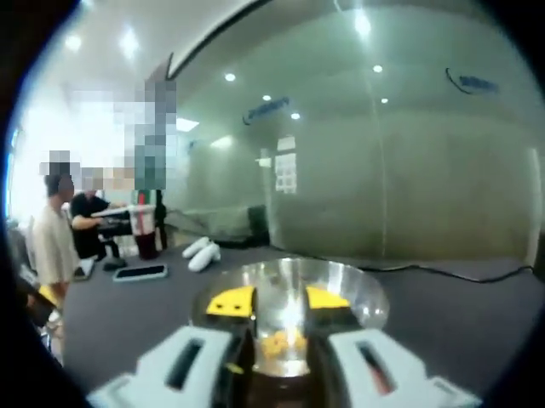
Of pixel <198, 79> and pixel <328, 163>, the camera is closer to pixel <328, 163>.
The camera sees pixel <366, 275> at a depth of 0.181 meters.
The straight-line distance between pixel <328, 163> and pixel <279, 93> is 0.337 meters.
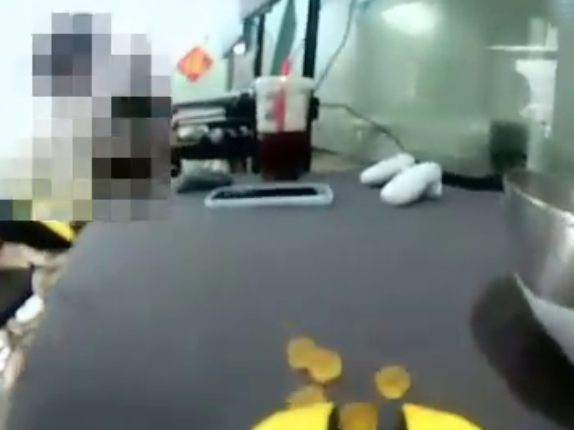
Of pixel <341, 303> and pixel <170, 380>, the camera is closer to pixel <170, 380>.
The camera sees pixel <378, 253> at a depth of 0.277 meters.
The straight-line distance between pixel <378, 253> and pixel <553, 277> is 0.183 meters.
